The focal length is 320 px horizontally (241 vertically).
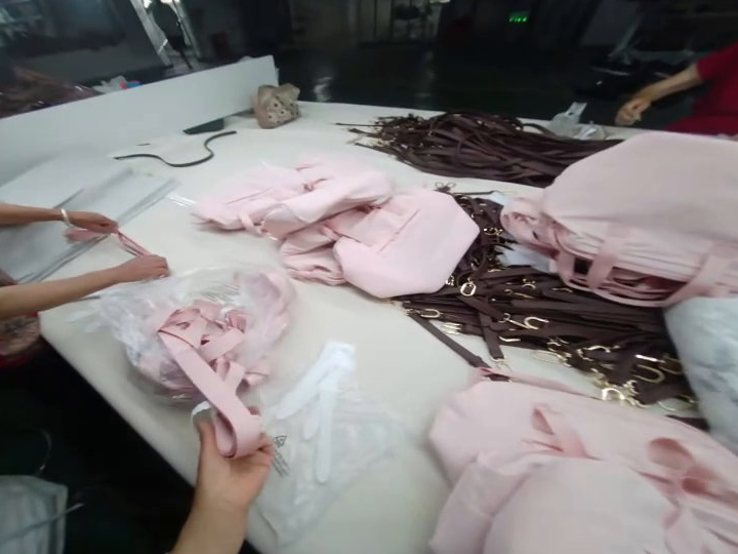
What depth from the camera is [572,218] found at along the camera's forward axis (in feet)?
1.912

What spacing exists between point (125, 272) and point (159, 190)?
0.579m

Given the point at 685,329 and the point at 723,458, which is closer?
the point at 723,458

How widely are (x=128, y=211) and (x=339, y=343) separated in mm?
925

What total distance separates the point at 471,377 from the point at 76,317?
853 mm

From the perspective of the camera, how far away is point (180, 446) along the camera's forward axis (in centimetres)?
46.2

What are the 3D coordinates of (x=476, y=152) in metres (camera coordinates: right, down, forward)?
(0.329, -0.529, 1.073)

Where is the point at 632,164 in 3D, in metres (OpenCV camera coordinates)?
(0.387, -0.226, 0.548)

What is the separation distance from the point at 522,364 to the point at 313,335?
1.213 ft

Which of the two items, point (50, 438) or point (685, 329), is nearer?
point (685, 329)

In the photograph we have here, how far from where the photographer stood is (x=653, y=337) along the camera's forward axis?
2.031 ft

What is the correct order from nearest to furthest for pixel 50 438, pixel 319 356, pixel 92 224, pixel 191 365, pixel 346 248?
pixel 191 365 < pixel 319 356 < pixel 346 248 < pixel 92 224 < pixel 50 438

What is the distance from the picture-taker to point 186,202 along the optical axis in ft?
3.023

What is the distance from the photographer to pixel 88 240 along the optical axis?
77.8 cm

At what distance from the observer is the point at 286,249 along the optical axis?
0.746 metres

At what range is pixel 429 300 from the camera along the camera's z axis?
668 millimetres

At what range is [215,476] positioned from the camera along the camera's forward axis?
0.331 meters

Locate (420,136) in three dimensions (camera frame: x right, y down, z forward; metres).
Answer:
(0.173, -0.677, 1.183)

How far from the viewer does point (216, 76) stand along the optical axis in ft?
4.439

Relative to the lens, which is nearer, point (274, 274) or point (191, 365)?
point (191, 365)

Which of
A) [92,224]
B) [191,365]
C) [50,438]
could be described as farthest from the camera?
[50,438]

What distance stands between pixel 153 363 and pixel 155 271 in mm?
346

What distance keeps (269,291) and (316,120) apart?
1.439 meters
